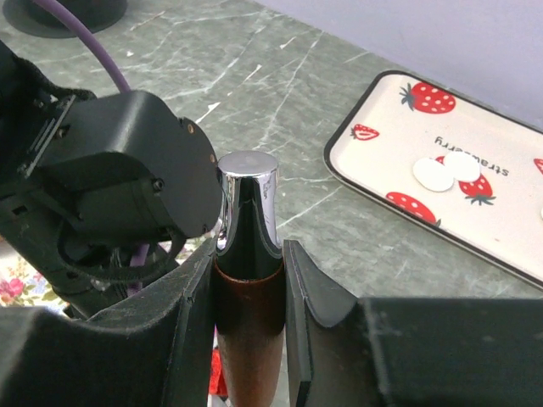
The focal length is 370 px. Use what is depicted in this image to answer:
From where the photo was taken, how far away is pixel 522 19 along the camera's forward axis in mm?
506

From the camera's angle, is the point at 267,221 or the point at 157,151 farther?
the point at 157,151

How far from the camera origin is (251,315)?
0.121m

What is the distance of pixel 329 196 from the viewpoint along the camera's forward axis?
463 millimetres

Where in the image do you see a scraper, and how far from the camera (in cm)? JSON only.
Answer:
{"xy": [249, 288], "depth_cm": 11.3}

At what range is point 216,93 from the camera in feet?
1.792

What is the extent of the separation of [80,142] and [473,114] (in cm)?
58.9

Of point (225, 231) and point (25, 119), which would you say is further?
point (25, 119)

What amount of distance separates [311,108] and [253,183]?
0.475m

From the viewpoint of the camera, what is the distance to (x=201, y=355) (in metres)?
0.101

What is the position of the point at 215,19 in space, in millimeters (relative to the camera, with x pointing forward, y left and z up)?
(657, 102, 332)

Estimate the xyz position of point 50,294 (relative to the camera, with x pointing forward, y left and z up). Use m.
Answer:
(0.359, 0.219, -0.090)

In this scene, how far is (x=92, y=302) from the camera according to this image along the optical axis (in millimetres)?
211

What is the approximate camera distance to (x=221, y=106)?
533 millimetres

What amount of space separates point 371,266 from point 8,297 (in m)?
0.374

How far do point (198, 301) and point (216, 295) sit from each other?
0.86 inches

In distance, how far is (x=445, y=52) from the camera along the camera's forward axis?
1.939 feet

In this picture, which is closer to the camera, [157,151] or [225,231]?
[225,231]
